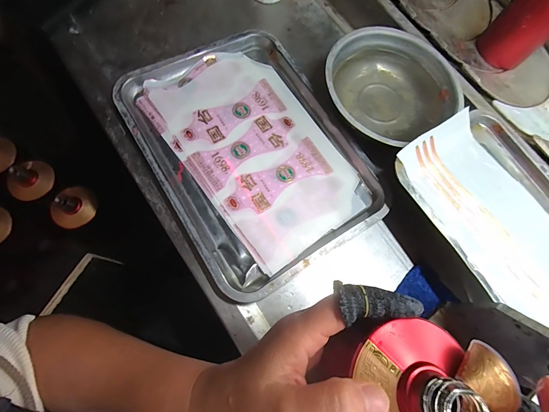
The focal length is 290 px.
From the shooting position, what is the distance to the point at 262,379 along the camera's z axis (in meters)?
0.17

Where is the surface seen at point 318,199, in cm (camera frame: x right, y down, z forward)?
(5.9, -0.8, 38.5)

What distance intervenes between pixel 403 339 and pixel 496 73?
1.700ft

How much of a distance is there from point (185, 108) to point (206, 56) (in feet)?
0.31

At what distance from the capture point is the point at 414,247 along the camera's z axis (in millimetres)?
389

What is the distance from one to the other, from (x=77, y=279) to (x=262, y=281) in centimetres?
28.7

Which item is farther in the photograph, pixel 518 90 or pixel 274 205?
pixel 518 90

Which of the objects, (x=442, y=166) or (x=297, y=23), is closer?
(x=442, y=166)

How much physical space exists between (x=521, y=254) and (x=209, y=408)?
0.40m

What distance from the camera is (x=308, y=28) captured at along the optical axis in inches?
19.59

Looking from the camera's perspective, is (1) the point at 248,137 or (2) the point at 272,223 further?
(1) the point at 248,137

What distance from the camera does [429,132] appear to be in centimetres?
36.8

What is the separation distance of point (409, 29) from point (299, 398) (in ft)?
1.78

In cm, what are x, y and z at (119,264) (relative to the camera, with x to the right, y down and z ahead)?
(-27.3, 10.2, 50.5)

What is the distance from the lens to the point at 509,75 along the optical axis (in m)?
0.48

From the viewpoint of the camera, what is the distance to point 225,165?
0.38 metres

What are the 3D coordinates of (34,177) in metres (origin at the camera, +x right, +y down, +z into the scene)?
(-0.448, -0.054, 0.534)

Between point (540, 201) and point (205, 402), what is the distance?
1.521ft

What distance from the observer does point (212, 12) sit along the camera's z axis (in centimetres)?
47.1

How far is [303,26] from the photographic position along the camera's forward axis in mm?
499

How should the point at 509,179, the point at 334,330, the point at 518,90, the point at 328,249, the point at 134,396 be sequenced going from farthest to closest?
the point at 518,90 > the point at 509,179 > the point at 328,249 > the point at 134,396 > the point at 334,330

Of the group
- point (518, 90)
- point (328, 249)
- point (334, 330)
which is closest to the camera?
point (334, 330)

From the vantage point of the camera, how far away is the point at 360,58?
439 mm
